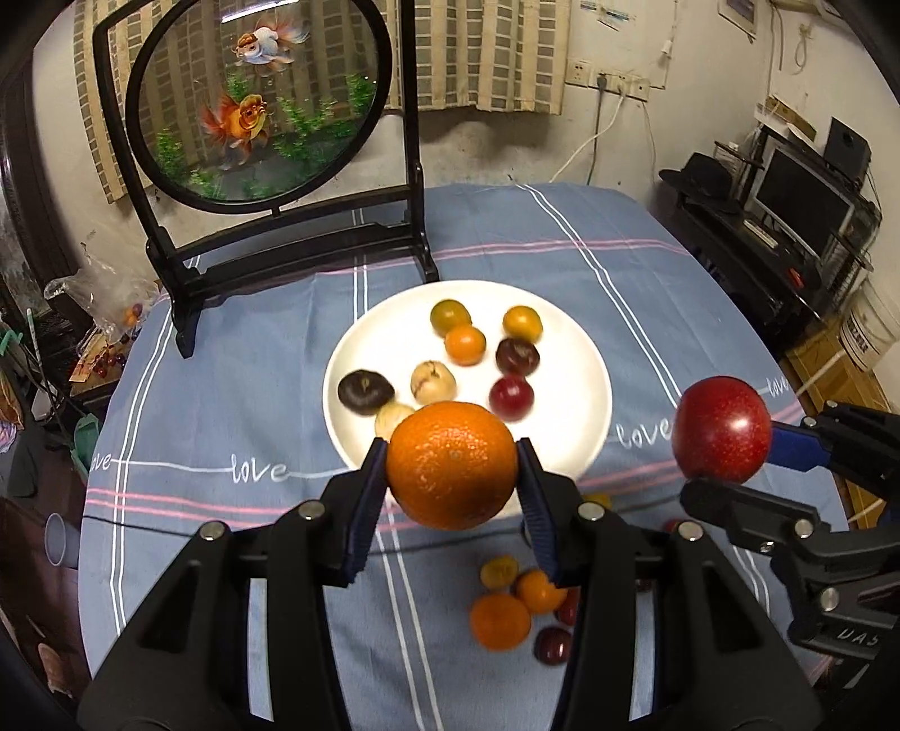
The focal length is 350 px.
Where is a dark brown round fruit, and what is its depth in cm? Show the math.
Pixel: (517, 356)
Edge pixels: (496, 354), (539, 359)
Apparent size = sqrt((539 - 496)^2 + (359 - 354)^2) = 43 px
Physical size: about 4.2 cm
Distance = focal length * physical size / apparent size = 350 * 4.2 / 43 = 34.2 cm
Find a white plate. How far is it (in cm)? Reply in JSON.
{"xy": [567, 422], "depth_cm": 29.2}
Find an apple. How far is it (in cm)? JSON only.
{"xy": [723, 422], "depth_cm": 8.4}
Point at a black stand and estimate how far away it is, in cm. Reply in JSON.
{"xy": [192, 290], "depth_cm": 37.3}
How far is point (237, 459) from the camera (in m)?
0.27
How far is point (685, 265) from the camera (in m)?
0.45
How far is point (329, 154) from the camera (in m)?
0.32
